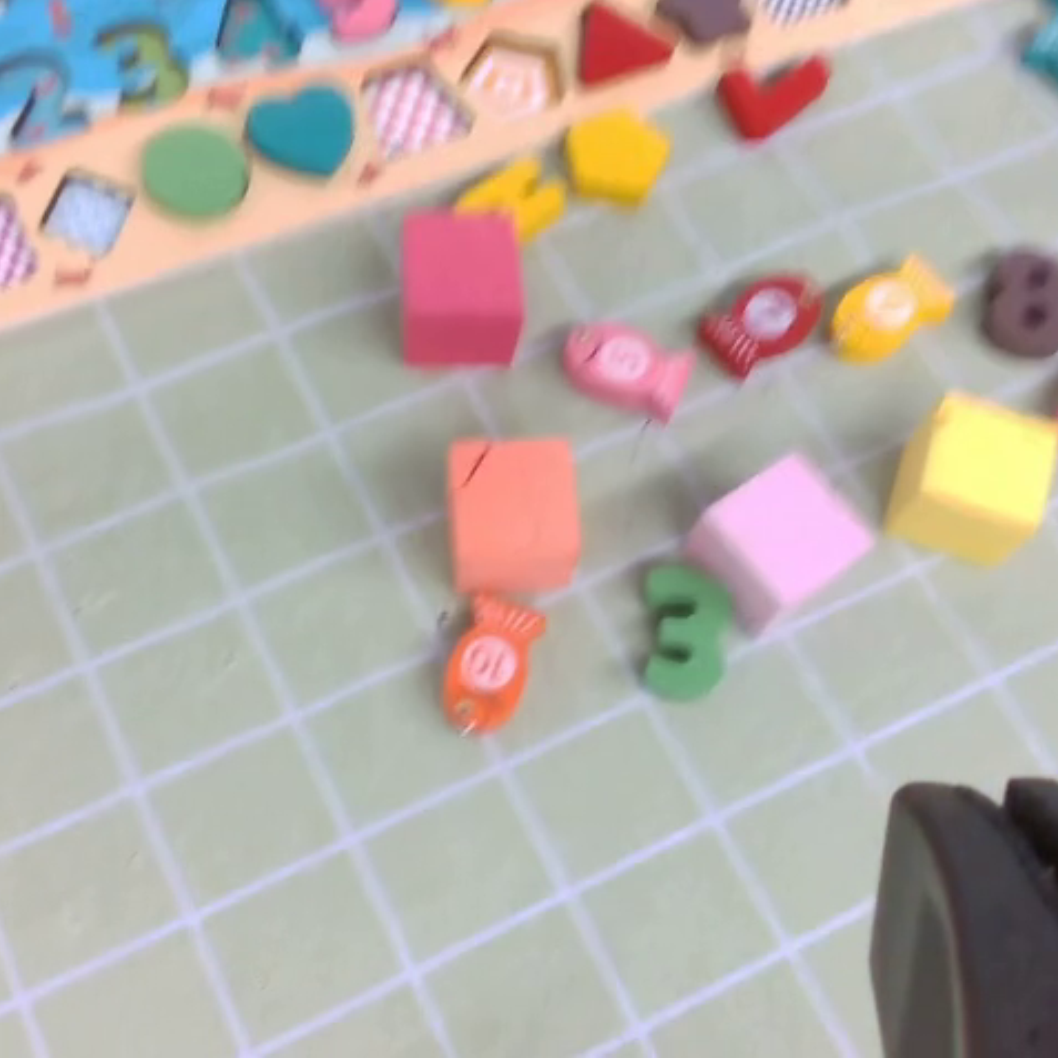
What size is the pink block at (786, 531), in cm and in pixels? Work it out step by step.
True size ≈ 4.0 cm
Edges: (723, 582), (834, 493)
Apparent size = sqrt((834 - 723)^2 + (582 - 493)^2) = 142 px
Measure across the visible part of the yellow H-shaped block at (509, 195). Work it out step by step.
True size ≈ 2.4 cm
Edges: (495, 174), (534, 233)
Apparent size = sqrt((534 - 495)^2 + (233 - 174)^2) = 71 px
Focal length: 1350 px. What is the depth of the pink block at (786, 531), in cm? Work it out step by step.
Depth = focal length * true size / apparent size = 1350 * 4.0 / 142 = 38.0 cm
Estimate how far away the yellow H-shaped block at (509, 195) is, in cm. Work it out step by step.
Depth = focal length * true size / apparent size = 1350 * 2.4 / 71 = 45.6 cm
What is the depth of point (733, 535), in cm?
38.2
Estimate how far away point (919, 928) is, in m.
0.105
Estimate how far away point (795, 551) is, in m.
0.381
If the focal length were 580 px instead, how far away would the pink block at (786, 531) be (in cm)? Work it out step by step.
Depth = focal length * true size / apparent size = 580 * 4.0 / 142 = 16.3 cm
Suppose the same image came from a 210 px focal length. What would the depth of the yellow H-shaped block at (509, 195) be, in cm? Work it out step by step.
Depth = focal length * true size / apparent size = 210 * 2.4 / 71 = 7.1 cm
